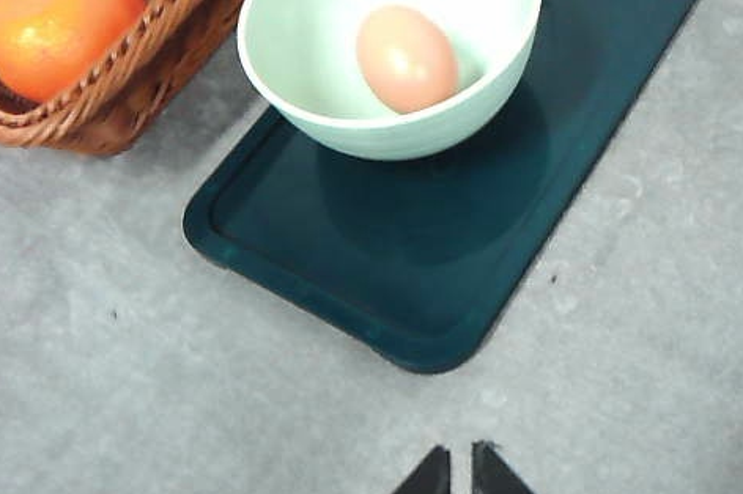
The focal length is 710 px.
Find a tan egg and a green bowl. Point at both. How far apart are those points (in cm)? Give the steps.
Tan egg: pixel (406, 58), depth ≈ 31.5 cm
Green bowl: pixel (320, 82), depth ≈ 33.4 cm
Difference across the image ≈ 4.2 cm
Depth difference = 33.4 - 31.5 = 1.9 cm
Straight-line distance = √(difference across the image² + depth difference²) = √(4.2² + 1.9²) = 4.6 cm
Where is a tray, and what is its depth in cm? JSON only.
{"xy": [460, 222], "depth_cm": 32.4}
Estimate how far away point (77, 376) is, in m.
0.32
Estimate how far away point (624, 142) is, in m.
0.33
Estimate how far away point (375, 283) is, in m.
0.32
